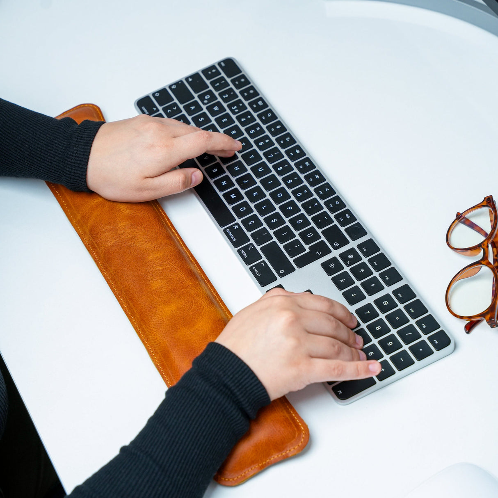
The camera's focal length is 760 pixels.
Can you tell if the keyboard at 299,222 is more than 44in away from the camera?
No

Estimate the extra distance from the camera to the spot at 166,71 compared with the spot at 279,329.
7.1in

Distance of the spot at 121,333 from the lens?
25.9in

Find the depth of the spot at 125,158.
27.8in

